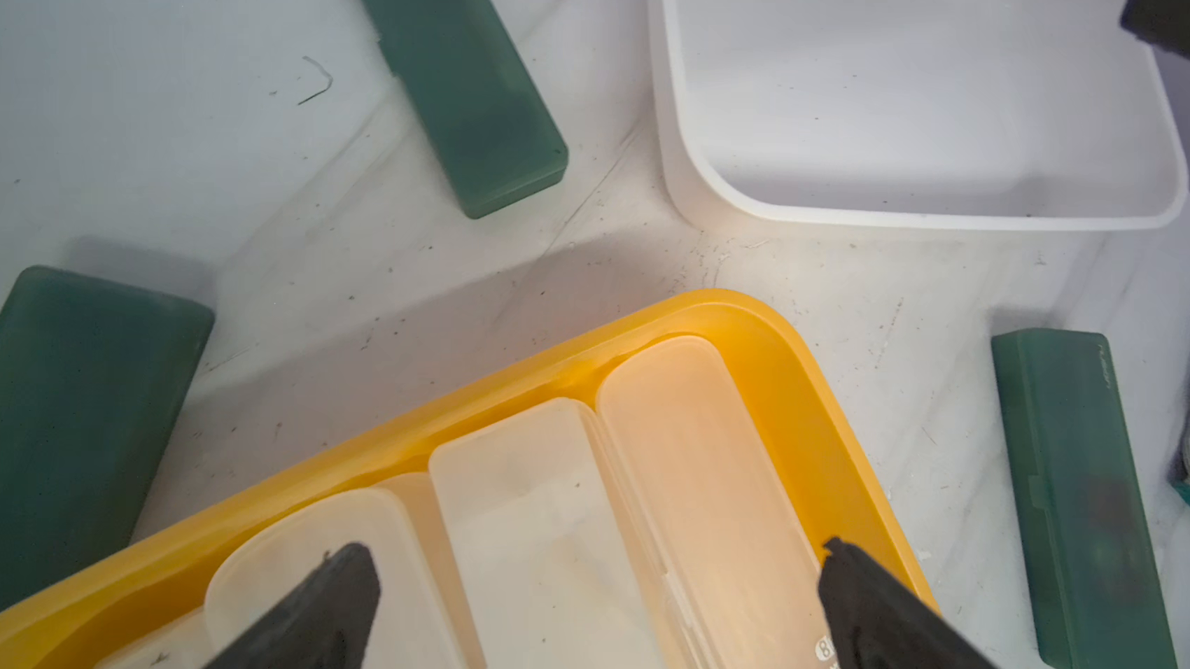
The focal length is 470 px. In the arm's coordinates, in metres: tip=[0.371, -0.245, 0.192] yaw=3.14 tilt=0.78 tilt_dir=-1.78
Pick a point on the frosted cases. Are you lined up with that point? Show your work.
Frosted cases: at (529, 545)
Spot straight below the gripper: (557, 509)
Offset right in the image ≈ -0.012 m
Offset up in the image ≈ -0.013 m
Image right, in the arm's axes = (cos(yaw), sin(yaw)) = (cos(3.14), sin(3.14)) = (-1.000, 0.002)
Image up, in the arm's axes = (-sin(yaw), cos(yaw)) = (-0.002, -1.000)
Move = offset right * image right + offset up * image up = -0.012 * (-1.000, 0.002) + (-0.013) * (-0.002, -1.000) = (0.012, 0.013) m
Target = tip + move = (0.371, -0.245) + (0.012, 0.013) = (0.383, -0.232) m
Distance to move = sqrt(0.012^2 + 0.013^2) = 0.018 m
Lined up (within 0.02 m)? 0.018 < 0.02, so yes
